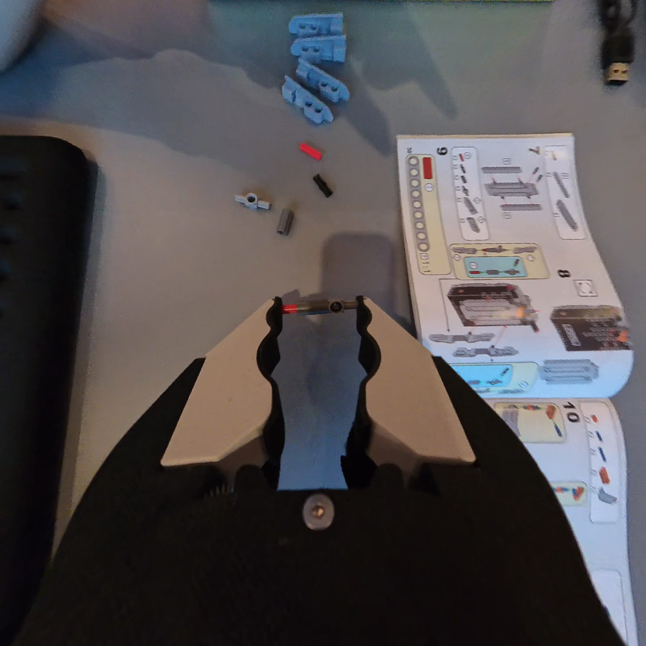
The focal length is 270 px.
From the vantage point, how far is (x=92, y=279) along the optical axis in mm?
176

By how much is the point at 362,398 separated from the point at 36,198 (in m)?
0.222

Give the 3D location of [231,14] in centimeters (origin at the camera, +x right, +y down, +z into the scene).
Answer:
(-6.7, -22.7, 20.0)

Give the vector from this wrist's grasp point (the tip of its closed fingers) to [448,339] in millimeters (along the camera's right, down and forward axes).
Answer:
(74, 23, 3)

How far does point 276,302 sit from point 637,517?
25.2 cm

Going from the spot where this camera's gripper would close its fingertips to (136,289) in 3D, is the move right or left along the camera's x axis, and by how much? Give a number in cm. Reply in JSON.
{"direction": "left", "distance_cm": 11.9}

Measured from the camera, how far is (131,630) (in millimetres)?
38

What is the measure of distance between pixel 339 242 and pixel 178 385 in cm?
13.6

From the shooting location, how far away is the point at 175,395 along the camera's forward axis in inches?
3.12

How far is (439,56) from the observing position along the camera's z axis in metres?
0.199

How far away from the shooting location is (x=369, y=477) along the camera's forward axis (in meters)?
0.165

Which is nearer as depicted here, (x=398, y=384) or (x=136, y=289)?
(x=398, y=384)

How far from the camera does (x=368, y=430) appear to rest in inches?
2.79

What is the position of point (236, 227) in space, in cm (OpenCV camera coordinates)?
(-5.8, -6.4, 18.2)

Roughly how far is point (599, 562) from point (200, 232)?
31.8 cm

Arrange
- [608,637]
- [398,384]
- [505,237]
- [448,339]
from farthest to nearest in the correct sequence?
[505,237] → [448,339] → [398,384] → [608,637]

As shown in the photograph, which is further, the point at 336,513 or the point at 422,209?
the point at 422,209

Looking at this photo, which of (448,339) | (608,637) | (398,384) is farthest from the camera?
(448,339)

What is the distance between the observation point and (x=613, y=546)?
0.161 m

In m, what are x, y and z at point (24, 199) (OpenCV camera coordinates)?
(-0.176, -0.073, 0.160)

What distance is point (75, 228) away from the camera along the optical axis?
17.0 cm

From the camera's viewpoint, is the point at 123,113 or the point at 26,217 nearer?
the point at 26,217

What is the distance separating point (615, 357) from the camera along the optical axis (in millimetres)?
158

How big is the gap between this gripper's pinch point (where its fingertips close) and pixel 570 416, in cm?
16.9

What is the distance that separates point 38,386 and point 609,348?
1.077ft

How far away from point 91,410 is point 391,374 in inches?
7.35

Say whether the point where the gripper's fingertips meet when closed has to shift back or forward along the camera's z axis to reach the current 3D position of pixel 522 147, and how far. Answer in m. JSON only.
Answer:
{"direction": "forward", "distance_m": 0.038}
